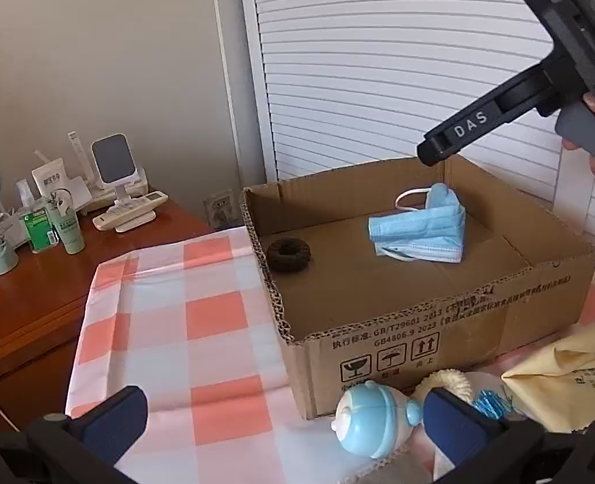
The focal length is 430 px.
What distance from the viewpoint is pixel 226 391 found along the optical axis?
0.30 meters

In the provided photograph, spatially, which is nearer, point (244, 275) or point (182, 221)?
point (244, 275)

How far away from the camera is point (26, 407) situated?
1.639 ft

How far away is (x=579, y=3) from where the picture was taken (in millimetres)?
149

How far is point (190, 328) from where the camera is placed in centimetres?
36.3

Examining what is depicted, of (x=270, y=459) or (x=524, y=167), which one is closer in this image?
(x=270, y=459)

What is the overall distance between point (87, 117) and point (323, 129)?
0.50 meters

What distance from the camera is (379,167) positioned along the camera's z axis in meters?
0.46

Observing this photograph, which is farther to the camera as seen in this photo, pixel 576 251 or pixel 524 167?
pixel 524 167

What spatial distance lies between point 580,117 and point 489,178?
8.31 inches

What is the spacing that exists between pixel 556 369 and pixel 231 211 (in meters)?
0.96

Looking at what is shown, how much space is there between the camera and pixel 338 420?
23.4 cm

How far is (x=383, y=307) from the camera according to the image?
0.34m

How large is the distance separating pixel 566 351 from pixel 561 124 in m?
0.15

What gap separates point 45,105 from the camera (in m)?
0.74

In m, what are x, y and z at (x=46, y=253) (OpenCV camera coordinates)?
(-0.420, 0.011, 0.634)

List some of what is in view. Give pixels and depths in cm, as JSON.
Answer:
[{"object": "face mask", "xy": [420, 231], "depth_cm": 35.9}, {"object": "blue toy", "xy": [371, 424], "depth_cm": 22.1}, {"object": "cardboard box", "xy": [440, 326], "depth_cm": 25.2}]

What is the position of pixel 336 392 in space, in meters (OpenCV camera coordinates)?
(0.025, 0.093, 0.257)
